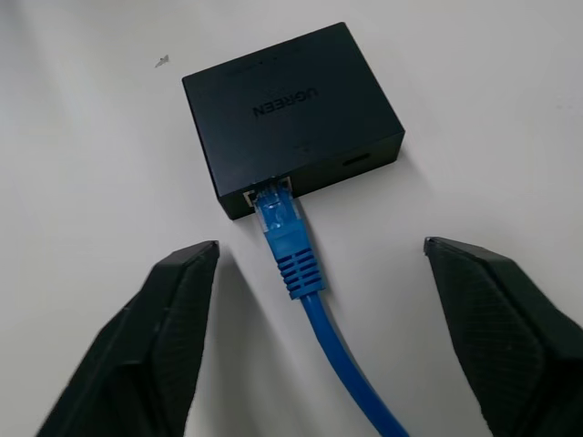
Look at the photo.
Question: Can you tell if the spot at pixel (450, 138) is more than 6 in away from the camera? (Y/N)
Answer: N.

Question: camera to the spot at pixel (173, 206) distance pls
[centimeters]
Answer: Along the camera's viewing axis, the spot at pixel (173, 206) is 11.2 cm out.

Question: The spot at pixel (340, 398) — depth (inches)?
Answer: From the viewpoint of this photo, the spot at pixel (340, 398) is 3.6 in away.

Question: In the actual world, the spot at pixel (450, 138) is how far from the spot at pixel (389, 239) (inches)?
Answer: distance from the spot at pixel (450, 138) to the spot at pixel (389, 239) is roughly 1.5 in

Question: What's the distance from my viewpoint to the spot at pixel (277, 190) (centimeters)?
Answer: The camera sees the spot at pixel (277, 190) at a depth of 9.9 cm.

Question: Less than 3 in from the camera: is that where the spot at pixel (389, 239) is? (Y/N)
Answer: N.

